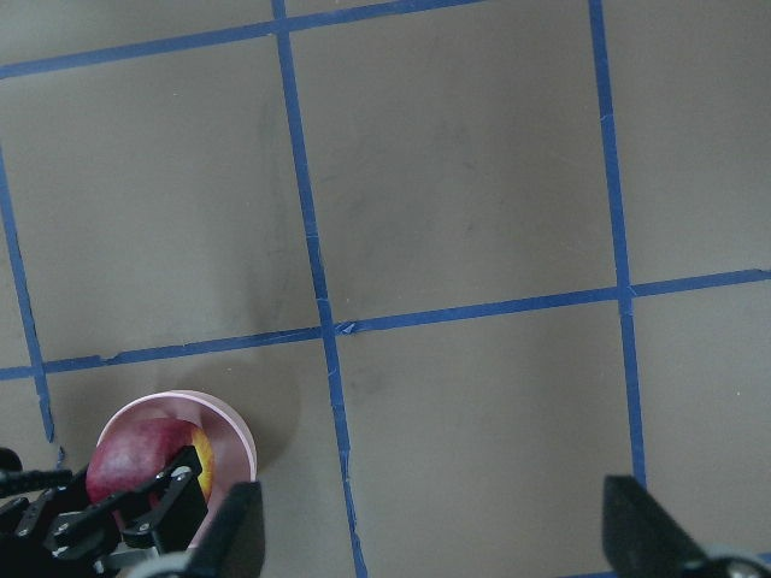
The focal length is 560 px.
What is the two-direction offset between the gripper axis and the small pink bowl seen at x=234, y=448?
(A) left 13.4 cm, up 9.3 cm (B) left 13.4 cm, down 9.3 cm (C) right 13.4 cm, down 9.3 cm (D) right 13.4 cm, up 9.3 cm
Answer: (B)
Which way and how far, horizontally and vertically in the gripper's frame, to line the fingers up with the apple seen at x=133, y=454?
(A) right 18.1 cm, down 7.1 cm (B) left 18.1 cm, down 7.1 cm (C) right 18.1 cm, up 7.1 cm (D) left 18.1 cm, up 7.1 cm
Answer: (B)
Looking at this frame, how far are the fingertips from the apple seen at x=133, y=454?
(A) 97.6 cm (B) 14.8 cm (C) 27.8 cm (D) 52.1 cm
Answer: (C)
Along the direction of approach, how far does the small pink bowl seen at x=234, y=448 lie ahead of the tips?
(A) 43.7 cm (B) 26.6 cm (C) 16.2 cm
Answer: (B)
